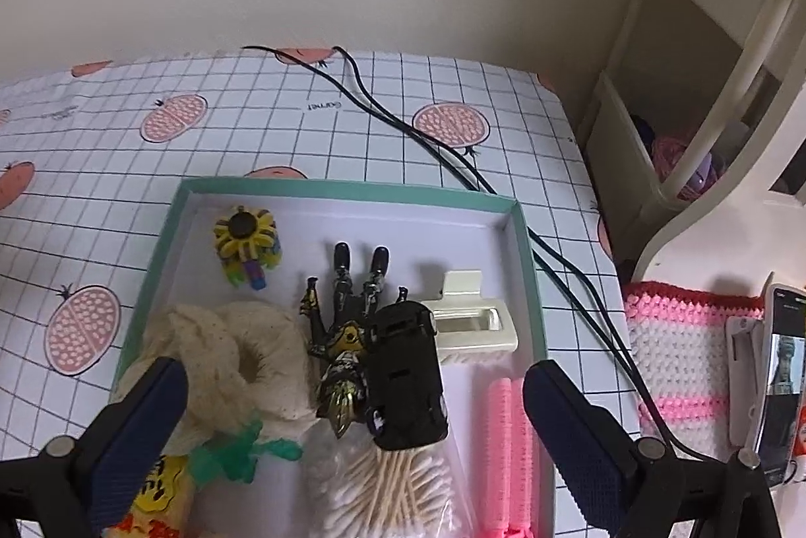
In terms of width, is the sunflower block toy at (246,243) smaller than 2 cm? Answer yes or no.
Answer:
no
which direction does the sunflower block toy at (246,243) need to be dragged to reach the cream holder at (473,322), right or left?
Answer:
right
Moving the green toy at (239,457) toward the cream holder at (473,322): up or down, as seen in the picture?
Answer:
up
Is the green toy at (239,457) closer to the camera than the teal-rimmed tray at (518,239)? Answer closer if so, farther if not.
Answer:
closer
Horizontally in the photo, is the path from the black toy car to the yellow snack pack to the right or to the left?
Answer:
left
Keeping the camera still, which direction would the green toy at (239,457) have to move to be centred left-to-right in the image? Answer left or right.
Answer:
right
Relative to the camera, is the cream holder at (473,322) closer or farther than the yellow snack pack?
Answer:
farther
